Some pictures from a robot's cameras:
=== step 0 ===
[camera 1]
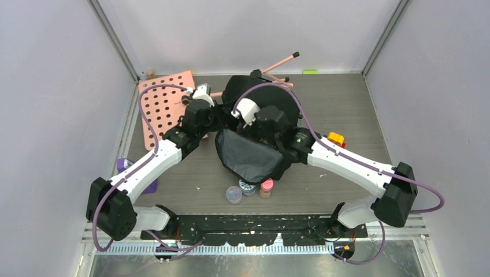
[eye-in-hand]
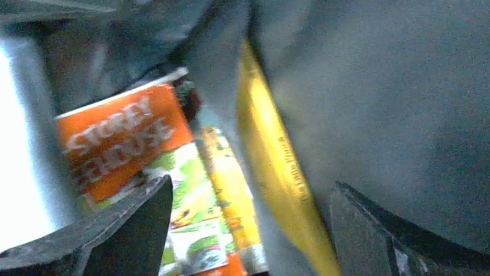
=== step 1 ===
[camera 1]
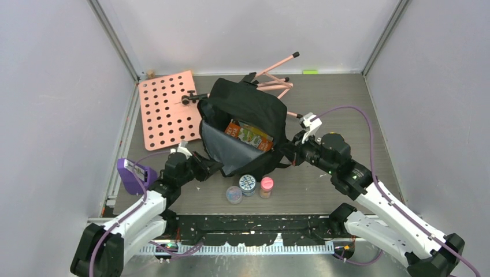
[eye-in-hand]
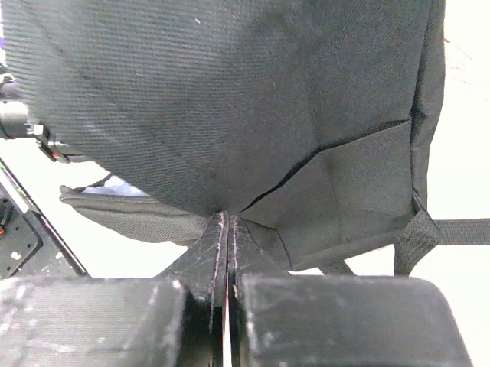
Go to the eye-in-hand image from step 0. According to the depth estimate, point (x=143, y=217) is 11 cm from the camera.
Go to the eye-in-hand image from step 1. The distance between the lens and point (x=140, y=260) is 40 cm.
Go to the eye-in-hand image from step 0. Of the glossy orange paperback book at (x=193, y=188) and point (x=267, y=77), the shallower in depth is point (x=267, y=77).
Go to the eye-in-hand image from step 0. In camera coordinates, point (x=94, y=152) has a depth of 29 cm.
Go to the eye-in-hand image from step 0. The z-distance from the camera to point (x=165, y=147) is 29 cm.
